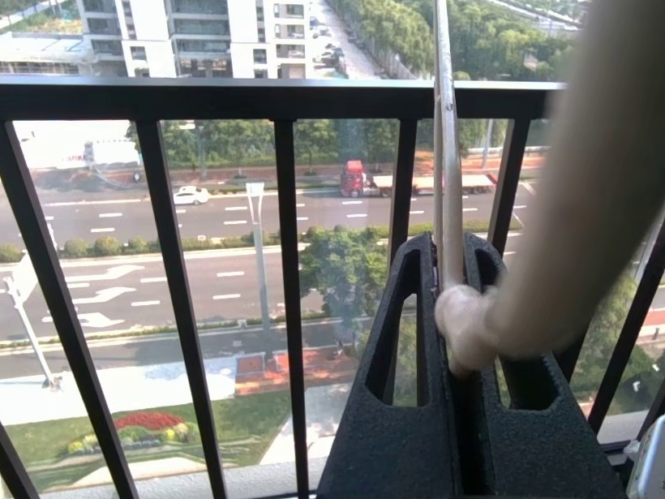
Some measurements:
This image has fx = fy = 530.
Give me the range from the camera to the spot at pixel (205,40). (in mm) Roughly 499 mm.
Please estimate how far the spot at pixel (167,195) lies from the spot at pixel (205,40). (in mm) Roughly 143 mm.
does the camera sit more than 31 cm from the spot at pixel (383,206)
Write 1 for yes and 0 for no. 1
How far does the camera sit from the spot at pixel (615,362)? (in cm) Roughly 69.7 cm.
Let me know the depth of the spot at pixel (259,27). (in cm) Roughly 50.2 cm.
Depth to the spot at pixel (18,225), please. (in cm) Roughly 50.6 cm.
